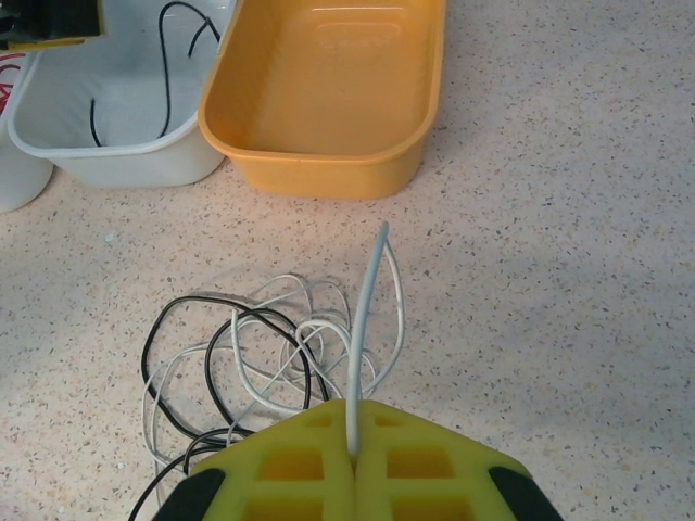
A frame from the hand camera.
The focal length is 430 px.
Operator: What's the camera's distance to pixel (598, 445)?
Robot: 23.5 centimetres
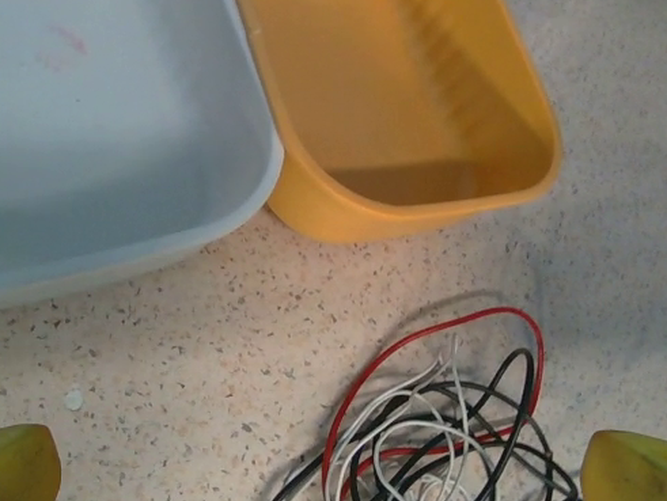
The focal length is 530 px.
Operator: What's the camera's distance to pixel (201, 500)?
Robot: 21.2 centimetres
